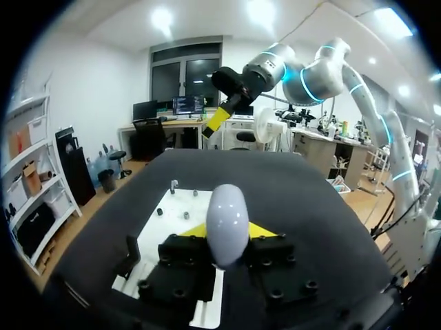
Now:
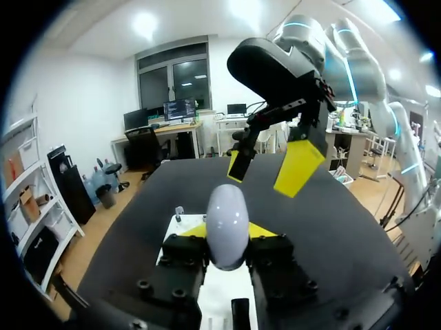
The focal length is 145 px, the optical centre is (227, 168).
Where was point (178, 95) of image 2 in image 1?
[189, 91]
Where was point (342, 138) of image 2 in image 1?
[344, 148]
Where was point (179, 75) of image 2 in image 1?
[191, 72]
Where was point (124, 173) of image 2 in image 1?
[127, 161]
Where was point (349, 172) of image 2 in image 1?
[347, 183]
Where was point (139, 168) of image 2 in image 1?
[143, 158]
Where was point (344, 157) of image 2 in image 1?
[344, 167]
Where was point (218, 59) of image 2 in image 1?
[230, 60]
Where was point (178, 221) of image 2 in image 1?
[172, 193]
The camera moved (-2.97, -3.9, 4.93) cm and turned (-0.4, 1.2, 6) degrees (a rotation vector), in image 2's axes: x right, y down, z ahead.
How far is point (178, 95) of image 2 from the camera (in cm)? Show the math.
In image 1: (189, 91)
Lens distortion: too large to triangulate
Depth ≈ 259.1 cm
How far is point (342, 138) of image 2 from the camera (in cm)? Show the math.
In image 1: (344, 148)
Lens distortion: too large to triangulate
Depth ≈ 136.9 cm
